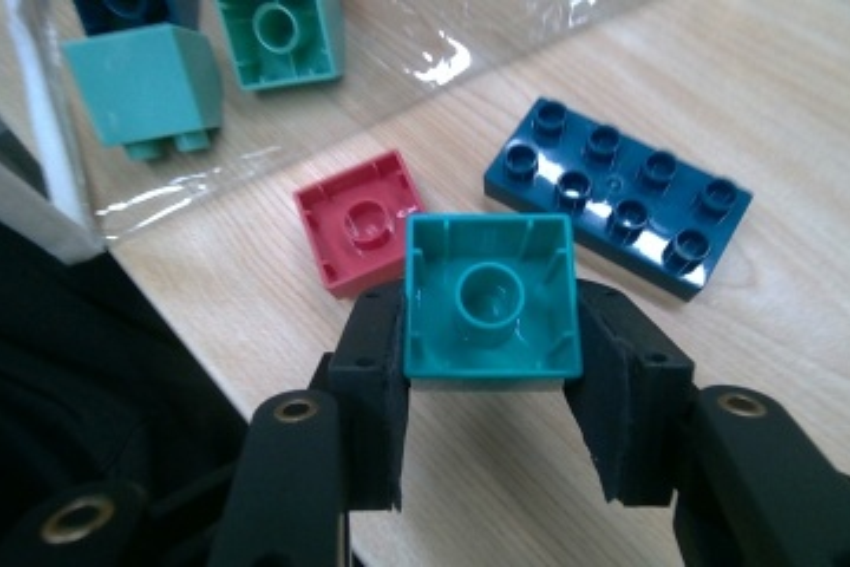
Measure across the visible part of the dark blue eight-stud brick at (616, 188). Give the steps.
Physical span ≈ 3.2 cm
Endpoints: (586, 246), (642, 141)
Span in pixels = √((642 − 586)² + (246 − 141)²) = 119 px
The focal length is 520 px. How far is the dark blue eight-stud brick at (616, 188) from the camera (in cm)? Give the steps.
Depth = focal length × physical span ÷ span in pixels = 520 × 3.2 ÷ 119 = 14.0 cm
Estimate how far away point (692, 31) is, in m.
0.161
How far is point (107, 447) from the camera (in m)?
0.189
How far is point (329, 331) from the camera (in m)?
0.141
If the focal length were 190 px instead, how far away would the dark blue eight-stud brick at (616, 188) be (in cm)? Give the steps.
Depth = focal length × physical span ÷ span in pixels = 190 × 3.2 ÷ 119 = 5.1 cm
